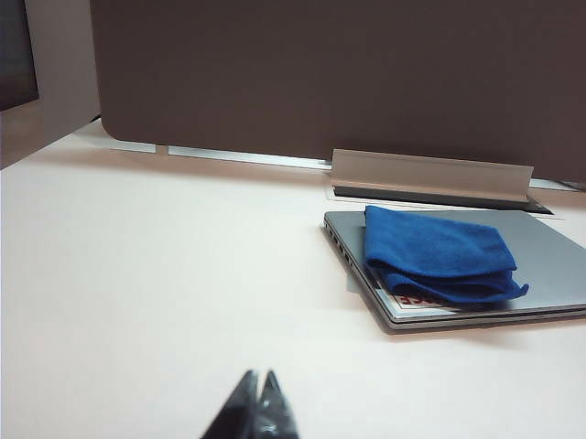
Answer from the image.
Question: distance camera the surface at (x=570, y=218)
Answer in a sentence.
Answer: The distance from the camera to the surface at (x=570, y=218) is 0.713 meters.

Question: How much distance lies between the surface at (x=300, y=396) and the surface at (x=561, y=60), point to point? Answer in a sentence.
Answer: The real-world distance between the surface at (x=300, y=396) and the surface at (x=561, y=60) is approximately 0.727 meters.

Question: The surface at (x=300, y=396) — depth? Answer in a sentence.
Answer: The camera sees the surface at (x=300, y=396) at a depth of 0.306 meters.

Question: what's the real distance the surface at (x=570, y=218) to the surface at (x=392, y=123)
Answer in a sentence.
Answer: The estimated distance from the surface at (x=392, y=123) to the surface at (x=570, y=218) is 0.345 meters.

Question: Say the depth of the surface at (x=330, y=212). Answer in a sentence.
Answer: The depth of the surface at (x=330, y=212) is 0.576 meters.

Question: What is the distance between the camera and the surface at (x=57, y=154)? Answer in a sentence.
Answer: The camera sees the surface at (x=57, y=154) at a depth of 0.760 meters.

Question: Which is at less depth: the surface at (x=26, y=22) or the surface at (x=561, y=60)? Answer in a sentence.
Answer: Of the surface at (x=26, y=22) and the surface at (x=561, y=60), the one in front from the camera's view is the surface at (x=561, y=60).

Question: Estimate the camera's range to the surface at (x=392, y=123). Answer in a sentence.
Answer: From the viewpoint of this photo, the surface at (x=392, y=123) is 0.770 meters away.

